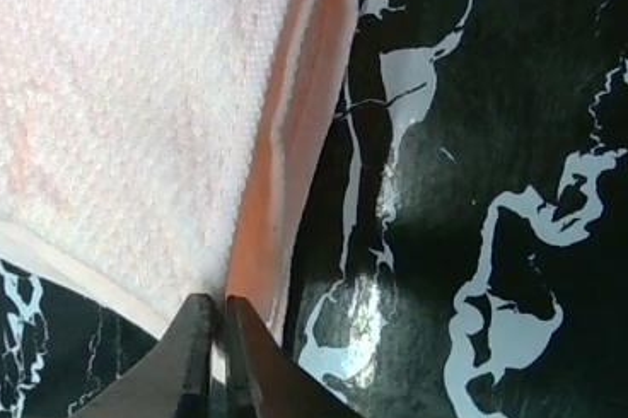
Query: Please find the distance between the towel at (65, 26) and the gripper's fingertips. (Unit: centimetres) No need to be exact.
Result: The towel at (65, 26) is 10 cm away.
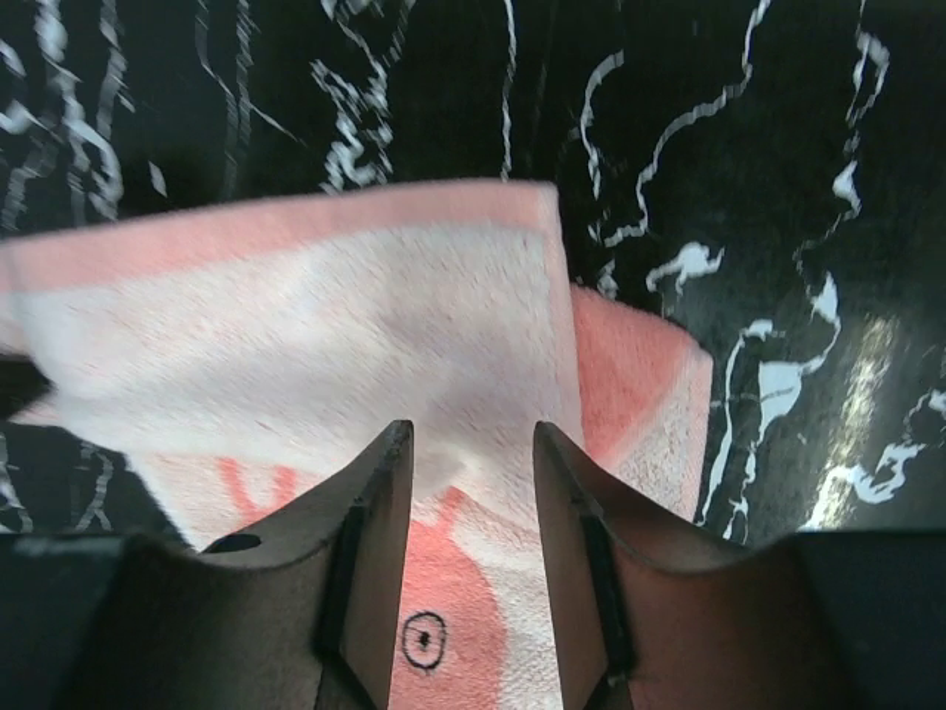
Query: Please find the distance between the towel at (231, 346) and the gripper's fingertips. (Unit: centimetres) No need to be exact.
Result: The towel at (231, 346) is 10 cm away.
